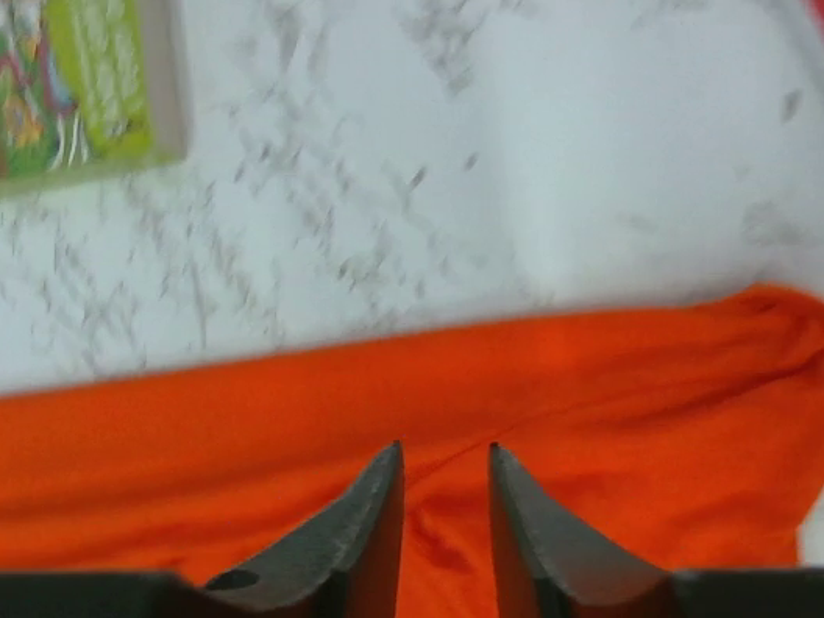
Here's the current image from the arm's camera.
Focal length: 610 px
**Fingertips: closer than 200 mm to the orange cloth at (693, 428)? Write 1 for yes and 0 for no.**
1

